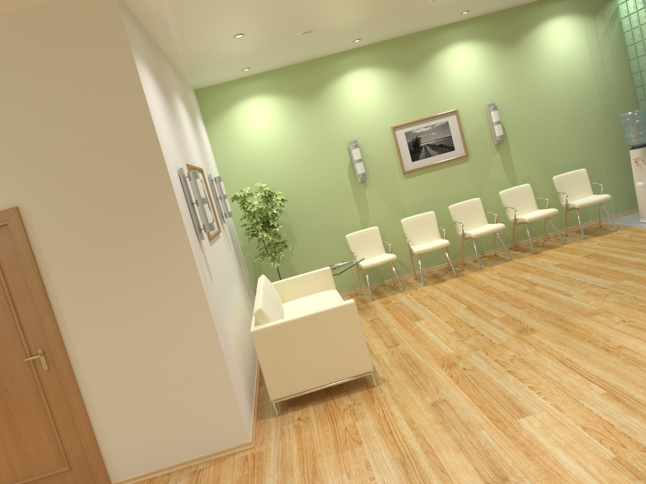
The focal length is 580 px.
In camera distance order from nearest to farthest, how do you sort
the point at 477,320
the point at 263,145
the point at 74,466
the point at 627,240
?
the point at 74,466 < the point at 477,320 < the point at 627,240 < the point at 263,145

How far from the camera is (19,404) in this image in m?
4.06

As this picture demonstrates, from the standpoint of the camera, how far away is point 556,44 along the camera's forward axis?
27.2 feet

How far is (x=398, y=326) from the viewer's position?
621cm

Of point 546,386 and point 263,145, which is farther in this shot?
point 263,145

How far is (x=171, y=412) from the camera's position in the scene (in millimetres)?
4147

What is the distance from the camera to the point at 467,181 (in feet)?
27.4

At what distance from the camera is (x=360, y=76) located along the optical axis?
8087 mm

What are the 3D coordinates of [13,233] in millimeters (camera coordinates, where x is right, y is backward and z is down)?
(-2099, -3922, -55)

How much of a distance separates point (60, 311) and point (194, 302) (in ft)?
3.01

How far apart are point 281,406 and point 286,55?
4498 mm

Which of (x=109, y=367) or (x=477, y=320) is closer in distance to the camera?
(x=109, y=367)

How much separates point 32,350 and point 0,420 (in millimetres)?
547

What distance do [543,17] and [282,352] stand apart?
21.3ft

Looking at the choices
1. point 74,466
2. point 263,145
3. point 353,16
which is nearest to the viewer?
point 74,466

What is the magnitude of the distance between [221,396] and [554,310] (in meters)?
3.17

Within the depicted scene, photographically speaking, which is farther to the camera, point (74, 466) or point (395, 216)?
point (395, 216)

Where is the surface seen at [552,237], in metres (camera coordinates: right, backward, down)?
(3.40, -8.49, -0.07)

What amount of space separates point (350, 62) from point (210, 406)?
18.1 ft

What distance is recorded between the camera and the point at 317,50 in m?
7.50

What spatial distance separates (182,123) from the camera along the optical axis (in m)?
5.51

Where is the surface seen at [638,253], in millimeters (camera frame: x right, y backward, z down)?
(3550, -6459, 128)

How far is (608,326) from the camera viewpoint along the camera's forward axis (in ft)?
15.3
